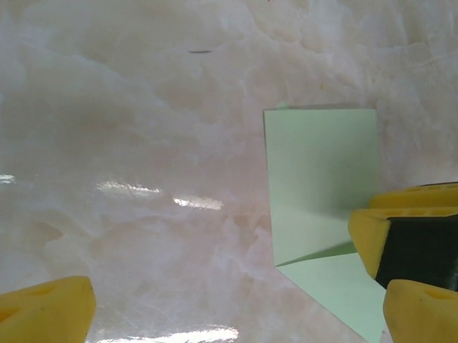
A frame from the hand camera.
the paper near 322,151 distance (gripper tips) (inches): 5.3
